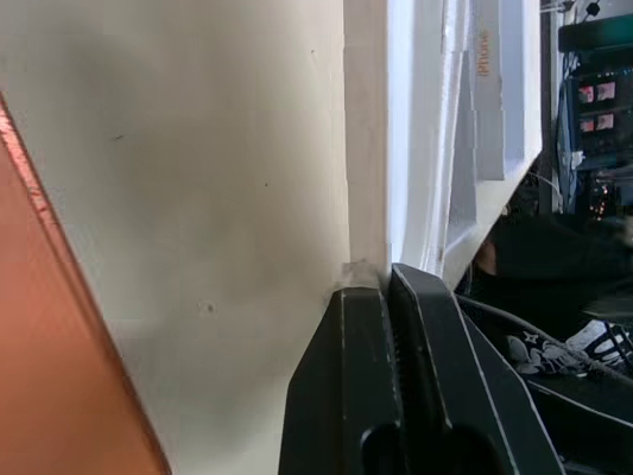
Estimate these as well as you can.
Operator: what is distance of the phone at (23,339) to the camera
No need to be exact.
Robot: 10 centimetres.
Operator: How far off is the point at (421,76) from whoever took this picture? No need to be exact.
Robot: 11 centimetres.
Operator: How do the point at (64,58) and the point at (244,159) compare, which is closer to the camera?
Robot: The point at (64,58).
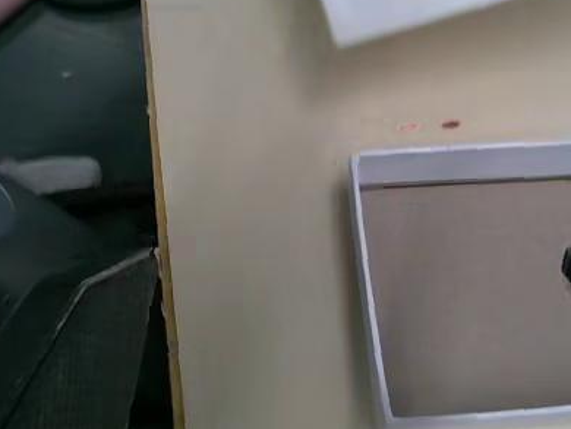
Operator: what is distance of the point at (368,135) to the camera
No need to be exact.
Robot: 25 centimetres.
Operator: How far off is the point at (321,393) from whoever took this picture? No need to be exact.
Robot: 19 centimetres.
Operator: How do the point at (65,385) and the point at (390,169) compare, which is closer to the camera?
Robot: The point at (65,385).
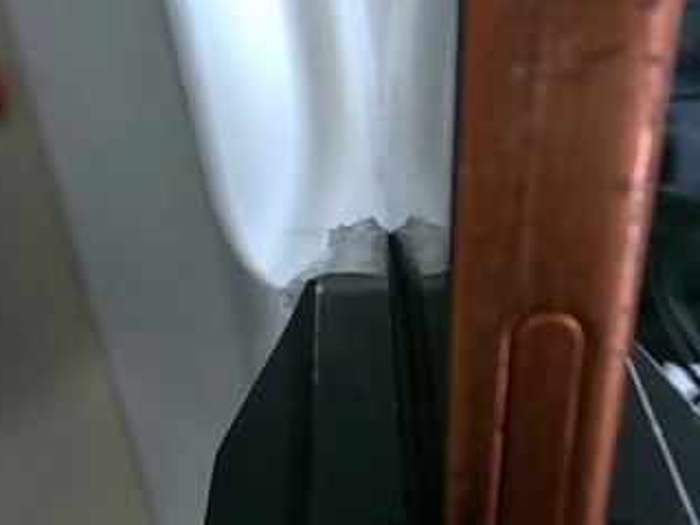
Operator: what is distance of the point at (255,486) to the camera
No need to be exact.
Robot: 6 centimetres.
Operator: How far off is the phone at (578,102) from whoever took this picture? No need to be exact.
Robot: 5 centimetres.
